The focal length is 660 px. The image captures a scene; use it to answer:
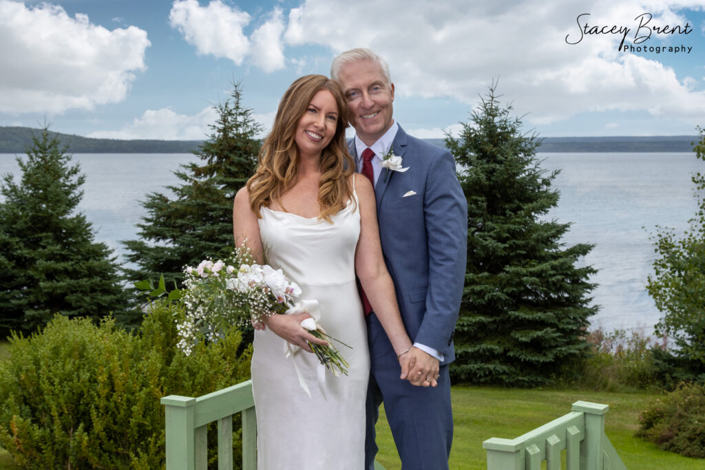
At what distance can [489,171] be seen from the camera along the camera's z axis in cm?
1126

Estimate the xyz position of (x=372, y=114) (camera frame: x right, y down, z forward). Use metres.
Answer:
(0.09, -0.52, 2.88)

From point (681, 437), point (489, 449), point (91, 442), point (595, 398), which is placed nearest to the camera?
point (489, 449)

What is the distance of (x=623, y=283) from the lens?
30812mm

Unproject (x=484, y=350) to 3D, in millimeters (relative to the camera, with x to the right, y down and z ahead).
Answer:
(2169, 1903, 10938)

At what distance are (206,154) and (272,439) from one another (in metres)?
11.2

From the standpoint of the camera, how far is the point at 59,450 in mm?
4871

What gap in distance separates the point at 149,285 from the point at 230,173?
10626 mm

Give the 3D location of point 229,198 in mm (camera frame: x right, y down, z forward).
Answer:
(-2380, -707, 12875)

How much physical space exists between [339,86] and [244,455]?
1.86m

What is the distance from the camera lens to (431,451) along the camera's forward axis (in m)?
2.76

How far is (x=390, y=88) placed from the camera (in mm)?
2971

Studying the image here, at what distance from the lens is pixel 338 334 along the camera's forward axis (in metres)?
2.69

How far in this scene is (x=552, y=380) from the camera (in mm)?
11109

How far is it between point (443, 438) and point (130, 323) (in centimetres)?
1133

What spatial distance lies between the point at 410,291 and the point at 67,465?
346 cm

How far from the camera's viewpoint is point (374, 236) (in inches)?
107

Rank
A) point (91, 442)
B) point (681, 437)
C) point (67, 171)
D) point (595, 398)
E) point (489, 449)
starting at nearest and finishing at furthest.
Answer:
point (489, 449)
point (91, 442)
point (681, 437)
point (595, 398)
point (67, 171)

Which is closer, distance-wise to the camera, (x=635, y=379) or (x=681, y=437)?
(x=681, y=437)

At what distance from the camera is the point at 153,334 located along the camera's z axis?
17.4 ft

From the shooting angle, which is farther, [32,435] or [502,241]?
[502,241]

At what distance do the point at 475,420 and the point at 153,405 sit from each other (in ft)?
16.9

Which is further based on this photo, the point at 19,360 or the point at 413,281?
the point at 19,360
